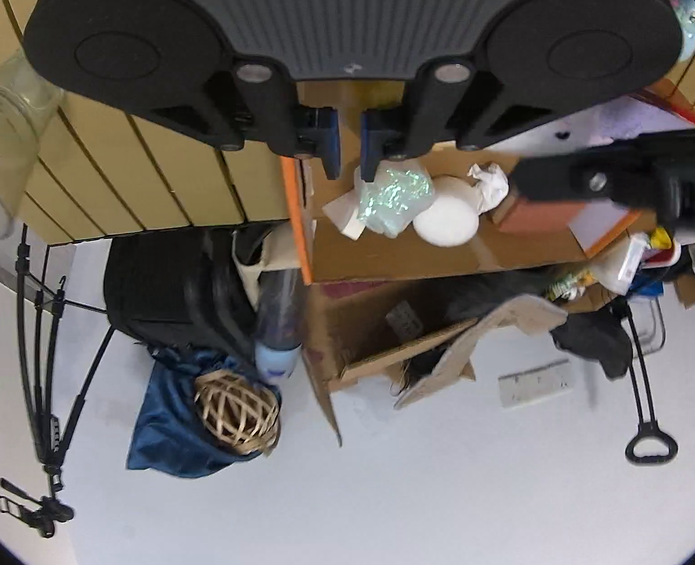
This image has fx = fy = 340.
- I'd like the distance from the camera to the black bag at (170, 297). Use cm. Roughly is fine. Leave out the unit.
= 49
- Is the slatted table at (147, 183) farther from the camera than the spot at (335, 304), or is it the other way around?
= spot at (335, 304)
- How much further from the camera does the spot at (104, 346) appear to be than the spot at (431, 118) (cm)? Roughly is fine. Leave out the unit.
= 59
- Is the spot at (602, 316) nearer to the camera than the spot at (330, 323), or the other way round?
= spot at (330, 323)
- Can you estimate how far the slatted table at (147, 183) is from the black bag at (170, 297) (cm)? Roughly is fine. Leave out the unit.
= 29
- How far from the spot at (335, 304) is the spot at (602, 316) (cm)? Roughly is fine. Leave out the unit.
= 63
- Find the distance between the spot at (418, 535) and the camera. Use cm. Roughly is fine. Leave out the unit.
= 66
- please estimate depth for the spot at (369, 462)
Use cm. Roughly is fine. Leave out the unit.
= 74
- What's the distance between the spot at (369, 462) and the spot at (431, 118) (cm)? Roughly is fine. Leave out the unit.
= 83
